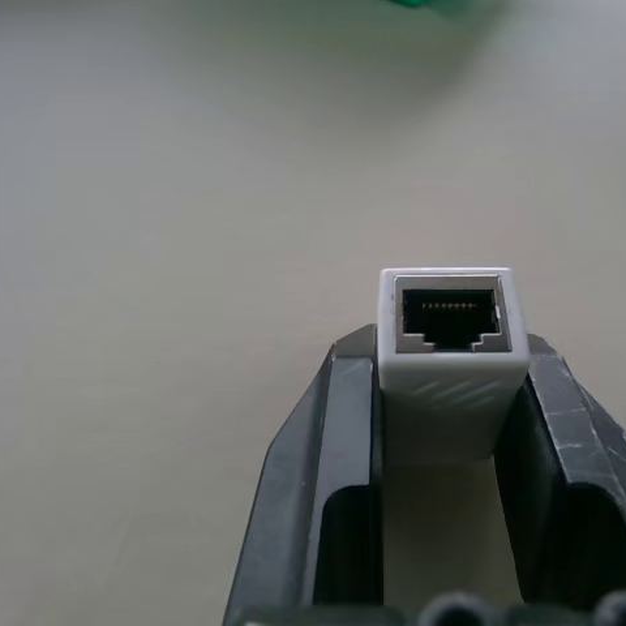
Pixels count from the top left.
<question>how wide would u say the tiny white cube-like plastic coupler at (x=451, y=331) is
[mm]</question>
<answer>20 millimetres</answer>
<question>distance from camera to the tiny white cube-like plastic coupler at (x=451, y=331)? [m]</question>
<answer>0.081 metres</answer>
